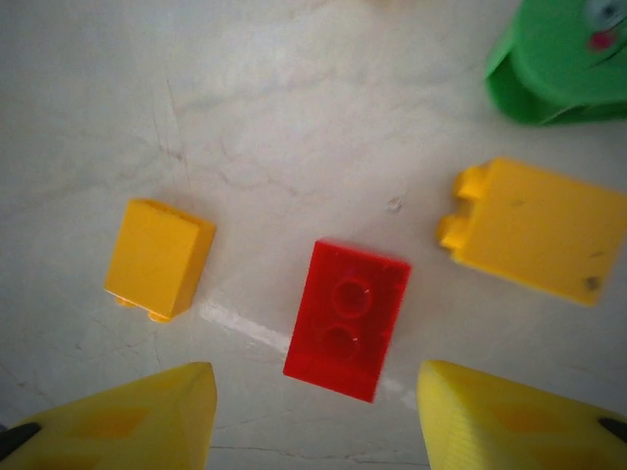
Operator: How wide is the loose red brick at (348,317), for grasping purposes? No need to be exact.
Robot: Approximately 3 cm.
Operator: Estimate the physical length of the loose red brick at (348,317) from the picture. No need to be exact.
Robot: Approximately 5 cm.
